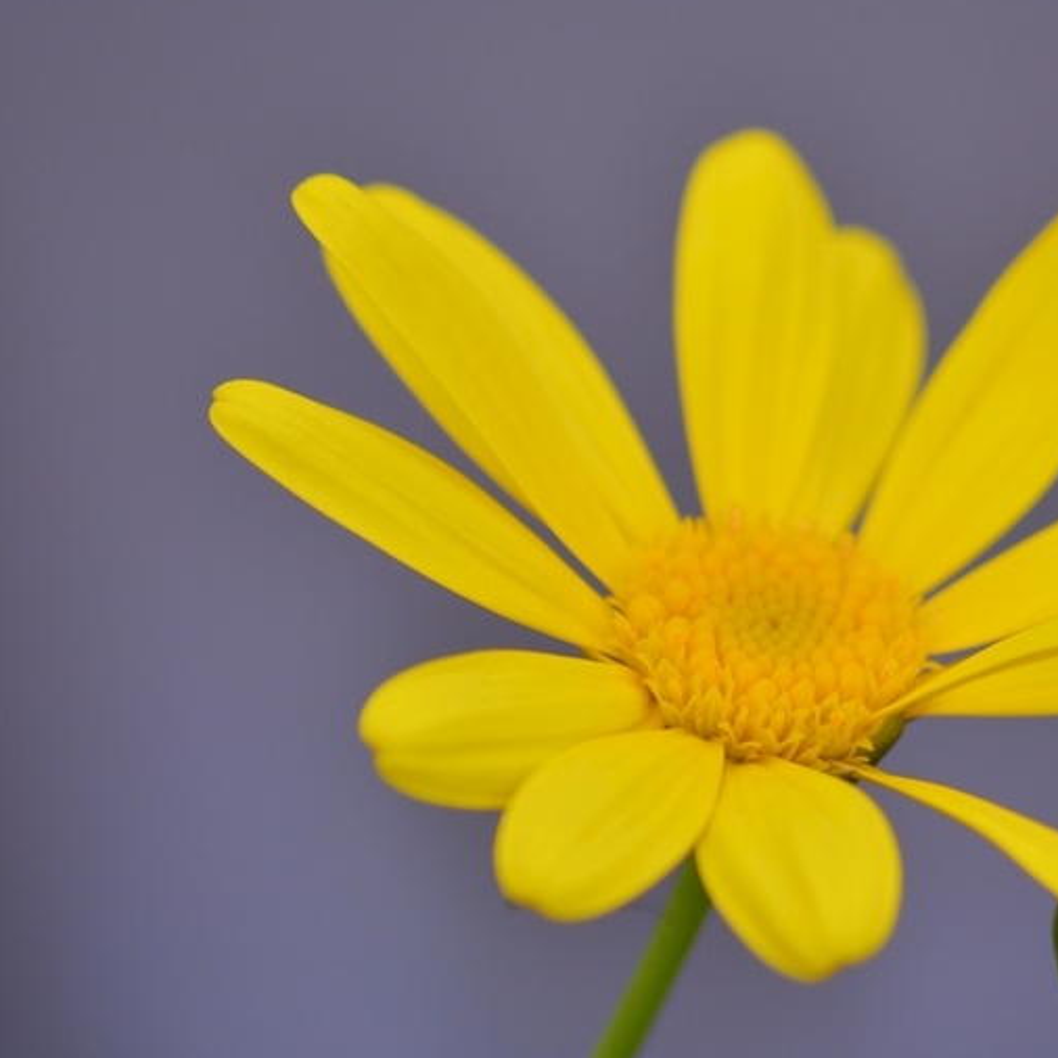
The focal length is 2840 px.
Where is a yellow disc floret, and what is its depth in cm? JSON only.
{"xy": [768, 640], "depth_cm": 12.2}
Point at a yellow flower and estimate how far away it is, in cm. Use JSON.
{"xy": [776, 561], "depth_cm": 12.7}
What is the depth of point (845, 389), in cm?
13.2
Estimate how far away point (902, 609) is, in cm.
12.8
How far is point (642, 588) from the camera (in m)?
0.12
